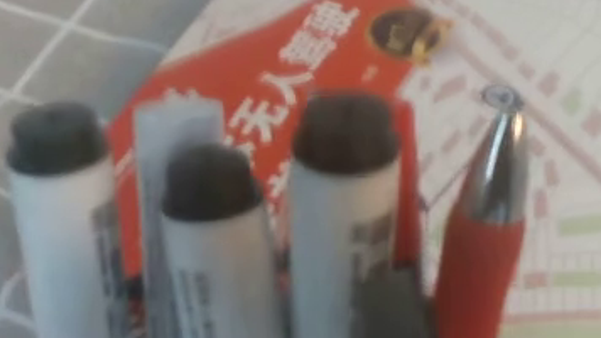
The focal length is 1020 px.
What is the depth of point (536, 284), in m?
0.280
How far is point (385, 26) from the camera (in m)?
0.352
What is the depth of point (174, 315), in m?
0.167
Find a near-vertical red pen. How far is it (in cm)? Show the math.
Location: (478, 249)
Opposite edges: (443, 244), (517, 262)
Size in pixels = sqrt((517 - 443)^2 + (262 - 244)^2) = 76 px
True size: about 1.1 cm
Distance = focal length * true size / size in pixels = 1020 * 1.1 / 76 = 14.8 cm
